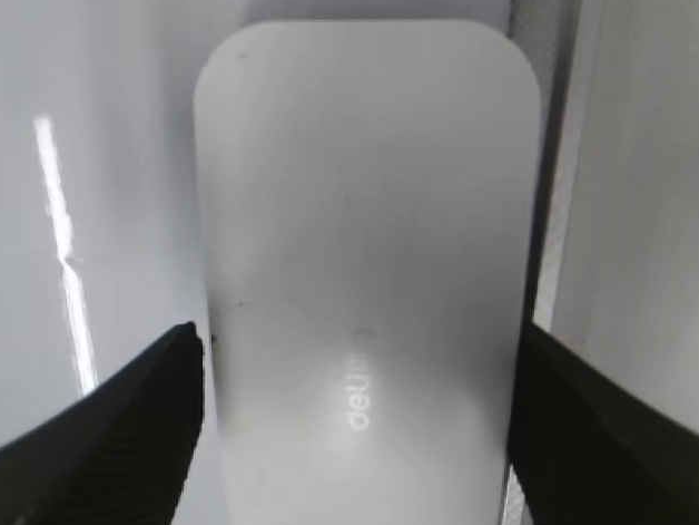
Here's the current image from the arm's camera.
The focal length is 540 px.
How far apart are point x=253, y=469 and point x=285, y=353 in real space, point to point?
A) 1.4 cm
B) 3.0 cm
B) 3.0 cm
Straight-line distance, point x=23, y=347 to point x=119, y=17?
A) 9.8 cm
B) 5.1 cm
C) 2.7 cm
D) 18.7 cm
A) 9.8 cm
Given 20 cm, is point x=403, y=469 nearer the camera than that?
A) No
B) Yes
B) Yes
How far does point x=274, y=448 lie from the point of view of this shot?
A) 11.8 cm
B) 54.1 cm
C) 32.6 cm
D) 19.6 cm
A) 11.8 cm
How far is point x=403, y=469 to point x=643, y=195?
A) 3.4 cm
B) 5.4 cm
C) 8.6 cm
C) 8.6 cm
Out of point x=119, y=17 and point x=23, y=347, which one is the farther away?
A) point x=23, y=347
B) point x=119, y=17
A) point x=23, y=347
